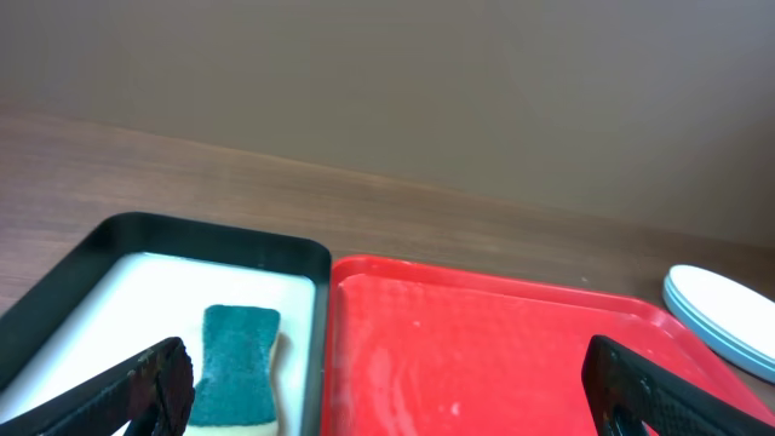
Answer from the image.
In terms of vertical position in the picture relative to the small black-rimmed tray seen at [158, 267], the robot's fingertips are further down.
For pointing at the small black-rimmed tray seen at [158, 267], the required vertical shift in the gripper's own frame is down.
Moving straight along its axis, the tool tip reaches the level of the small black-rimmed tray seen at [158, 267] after 0.210 metres.
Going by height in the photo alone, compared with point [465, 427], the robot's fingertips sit higher.
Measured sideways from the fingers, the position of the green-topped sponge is 0.087 metres to the left.
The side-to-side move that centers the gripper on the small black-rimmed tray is 0.196 metres to the left.
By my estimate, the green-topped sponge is 0.221 metres from the camera.
